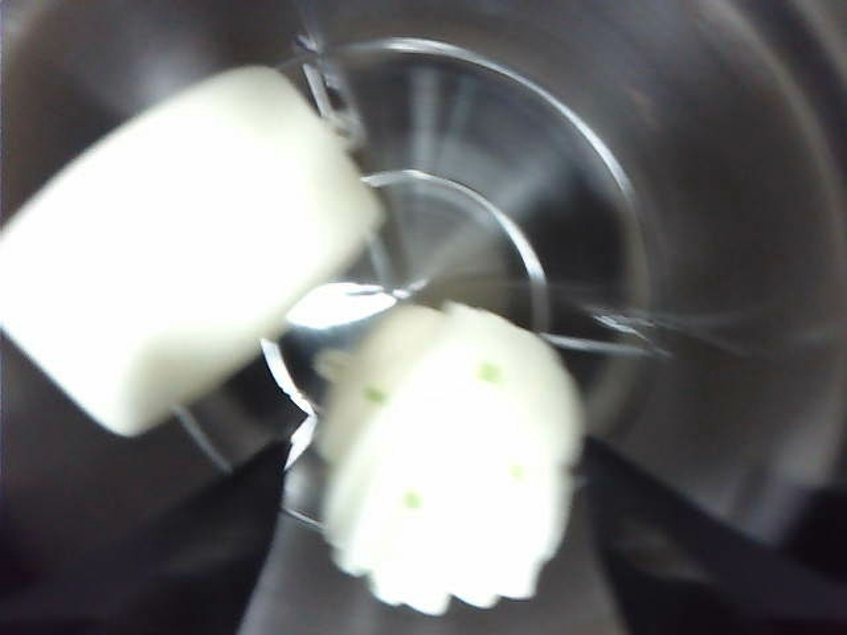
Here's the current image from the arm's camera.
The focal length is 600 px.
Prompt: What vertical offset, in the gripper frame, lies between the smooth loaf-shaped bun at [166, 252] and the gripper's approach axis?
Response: up: 4.9 centimeters

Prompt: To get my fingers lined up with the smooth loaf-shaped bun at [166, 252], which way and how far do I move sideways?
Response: left: 4.1 centimeters

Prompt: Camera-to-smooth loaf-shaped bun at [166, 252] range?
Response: 8.9 centimeters

